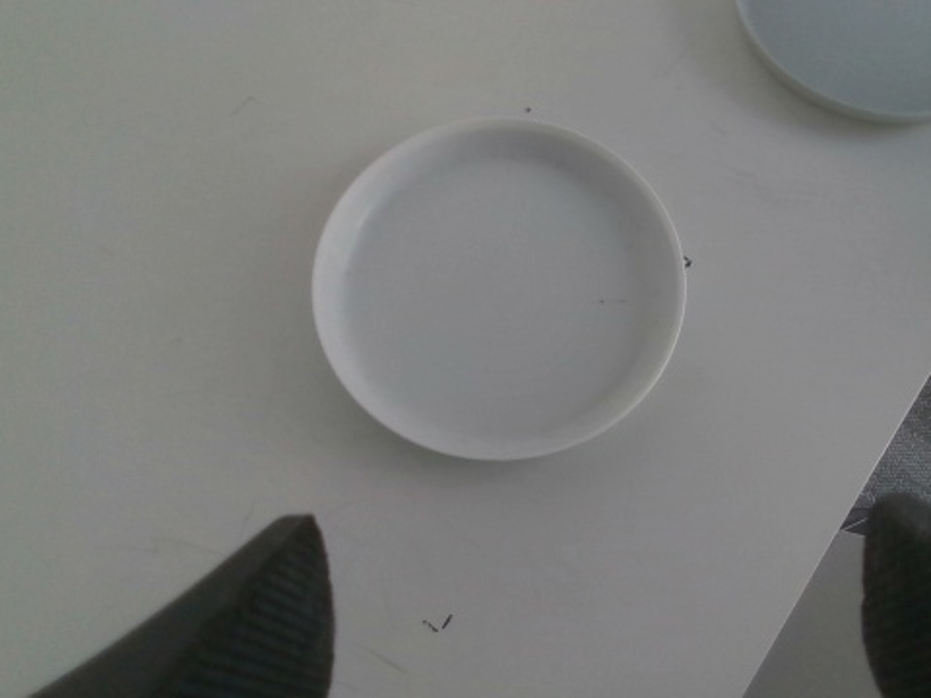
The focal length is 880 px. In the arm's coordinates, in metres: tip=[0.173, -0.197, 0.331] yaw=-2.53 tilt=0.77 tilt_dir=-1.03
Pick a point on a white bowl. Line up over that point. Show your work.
White bowl: at (503, 285)
Where the gripper would land: (553, 681)
Gap right in the image ≈ -0.022 m
Gap up in the image ≈ 0.181 m
Image right, in the arm's axes = (cos(yaw), sin(yaw)) = (cos(-2.53), sin(-2.53)) = (-0.819, -0.574)
Image up, in the arm's axes = (-sin(yaw), cos(yaw)) = (0.574, -0.819)
Move = gap right × image right + gap up × image up = -0.022 × (-0.819, -0.574) + 0.181 × (0.574, -0.819) = (0.122, -0.136) m
New position = tip + move = (0.173, -0.197) + (0.122, -0.136) = (0.295, -0.333) m
Length of the move = √(0.122² + (-0.136)²) = 0.183 m
Already lined up (within 0.02 m)? 0.183 ≥ 0.02, so no
